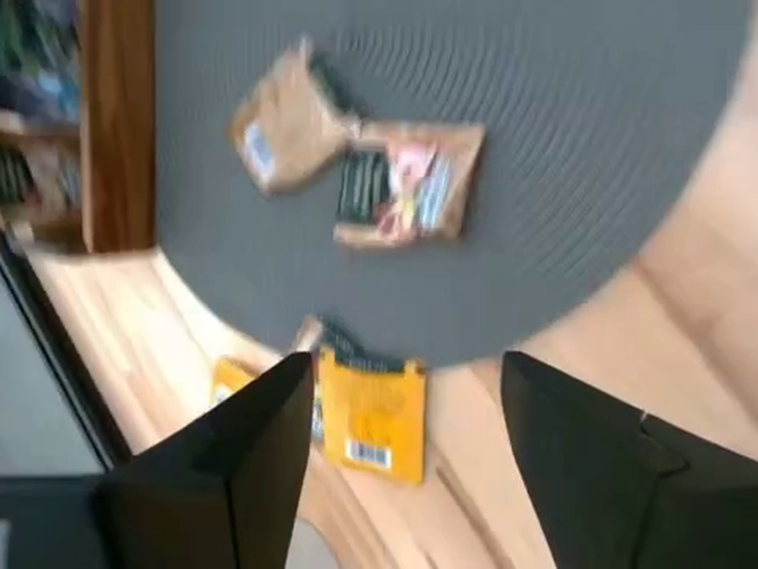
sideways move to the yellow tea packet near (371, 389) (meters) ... left: 0.006
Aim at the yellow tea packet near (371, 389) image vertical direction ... down
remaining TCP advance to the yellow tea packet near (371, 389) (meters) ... 0.156
